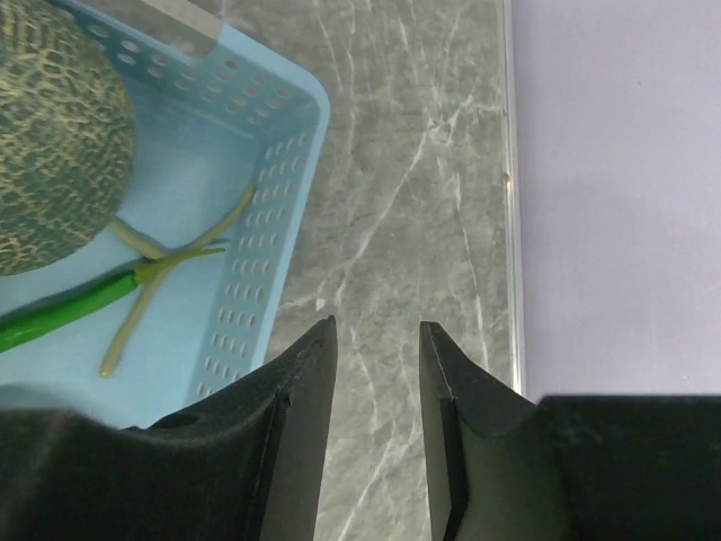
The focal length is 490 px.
**Question:** Along the viewing direction, how far away is the spot at pixel (530, 263)? Give it in centimeters.
**Answer:** 49.0

**Question:** Seen from the camera, which is farther off, the spot at pixel (157, 143) or the spot at pixel (579, 238)?
**Answer:** spot at pixel (579, 238)

**Question:** Is it the spot at pixel (635, 358) or the spot at pixel (203, 249) that's closer to the camera?
**Answer:** spot at pixel (203, 249)

**Question:** Say the depth of the spot at pixel (549, 220). Give it in centimeters.
**Answer:** 47.5

**Question:** If I drew a straight line from the spot at pixel (549, 220) to the spot at pixel (530, 263), how long would it be? Give it in centimeters.
**Answer:** 4.7

**Question:** What distance is the spot at pixel (492, 131) from the camera at? Give it in centimeters.
**Answer:** 44.7

**Question:** Estimate the distance that separates the spot at pixel (492, 131) and the spot at pixel (579, 238). Give it in centimeters.
**Answer:** 13.0

**Question:** The spot at pixel (157, 143) and the spot at pixel (203, 249): distance? Give it in centimeters.
**Answer:** 6.8

